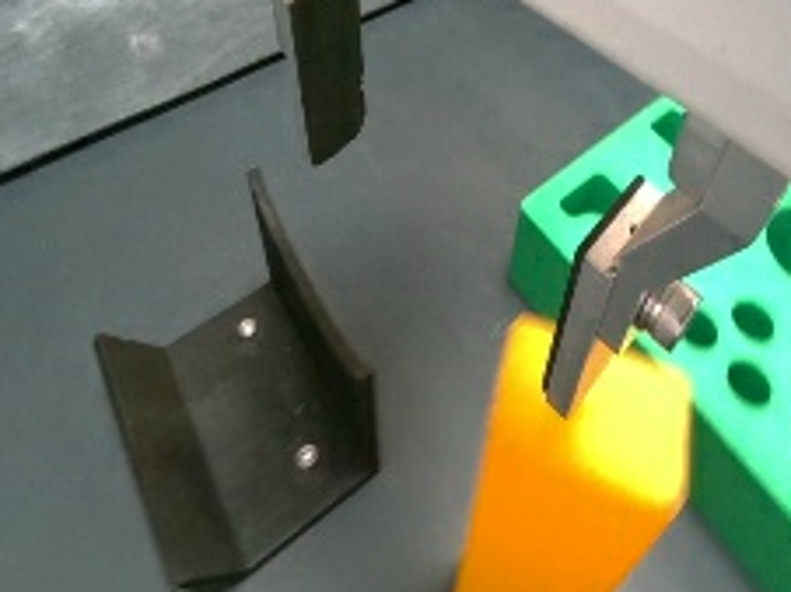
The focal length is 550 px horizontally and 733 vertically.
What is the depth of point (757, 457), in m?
0.249
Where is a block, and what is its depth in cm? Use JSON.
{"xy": [565, 509], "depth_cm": 14.9}
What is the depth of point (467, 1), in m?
0.502
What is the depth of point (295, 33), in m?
0.134
